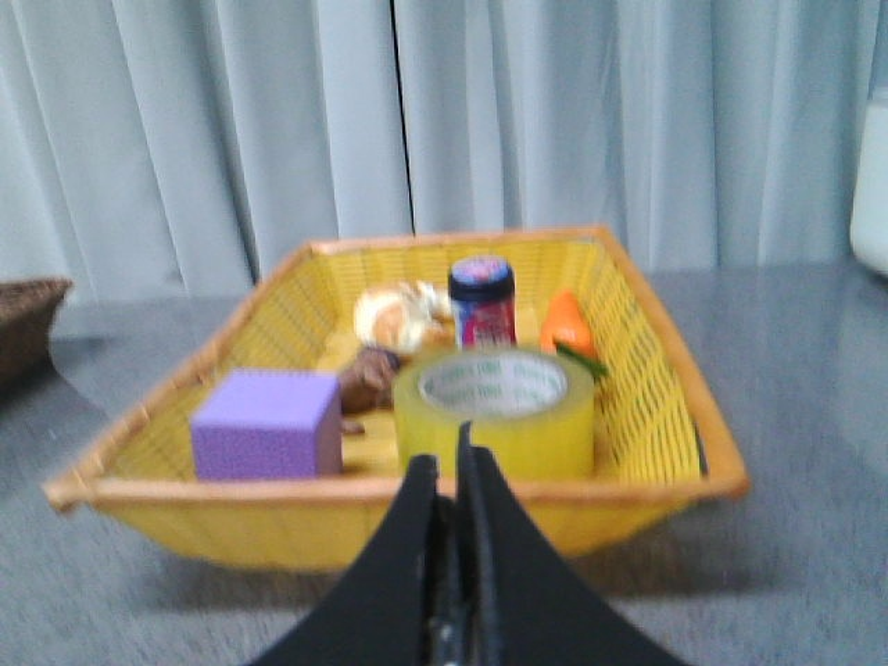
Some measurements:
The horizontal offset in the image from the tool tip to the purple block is 8.7 centimeters to the left.
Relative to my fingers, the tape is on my right.
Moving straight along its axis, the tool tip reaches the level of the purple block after 19.2 centimeters.
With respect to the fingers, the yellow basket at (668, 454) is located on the right.
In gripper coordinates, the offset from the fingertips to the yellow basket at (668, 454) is 10.3 centimeters to the right, 10.3 centimeters down and 18.3 centimeters forward.
